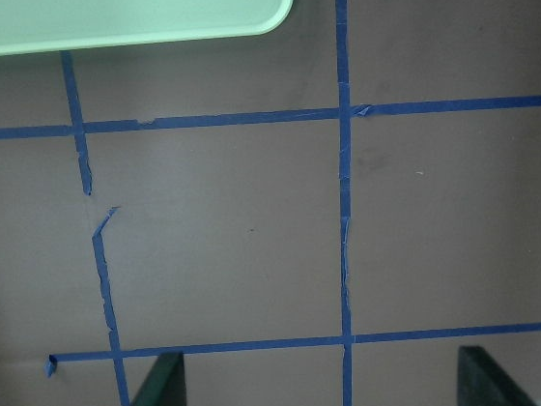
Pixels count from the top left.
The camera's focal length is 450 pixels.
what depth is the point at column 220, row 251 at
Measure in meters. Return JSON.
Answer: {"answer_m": 0.445}
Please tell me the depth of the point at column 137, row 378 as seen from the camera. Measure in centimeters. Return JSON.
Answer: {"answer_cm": 48.5}
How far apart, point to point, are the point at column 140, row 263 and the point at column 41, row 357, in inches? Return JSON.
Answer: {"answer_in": 6.1}
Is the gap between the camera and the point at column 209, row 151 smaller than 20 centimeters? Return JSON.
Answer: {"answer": false}
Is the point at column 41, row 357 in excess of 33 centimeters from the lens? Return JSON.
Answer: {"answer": true}
